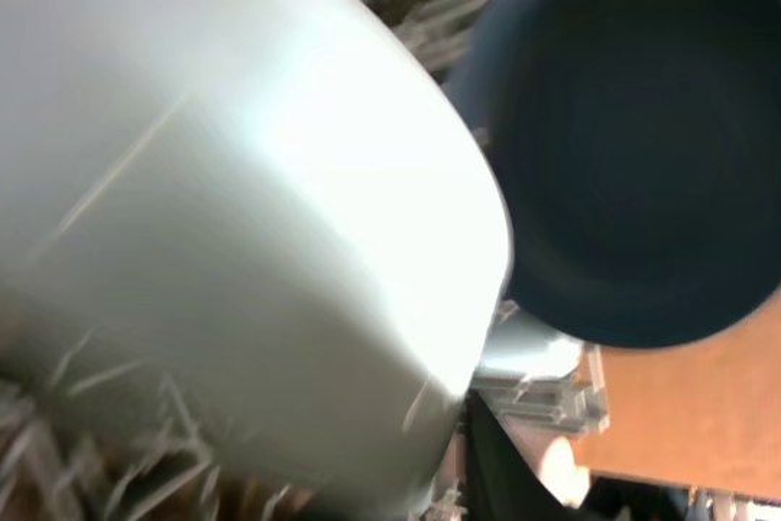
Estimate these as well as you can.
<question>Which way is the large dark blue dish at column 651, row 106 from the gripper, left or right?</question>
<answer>right</answer>
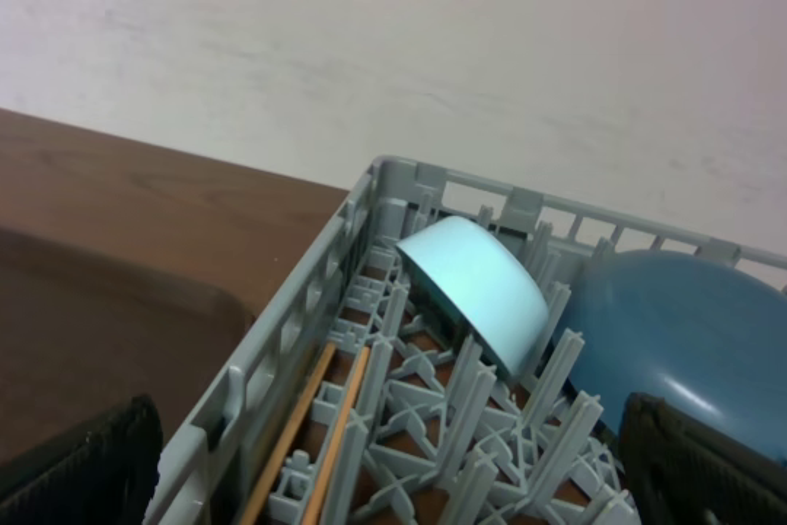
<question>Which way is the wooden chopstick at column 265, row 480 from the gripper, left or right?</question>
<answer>left</answer>
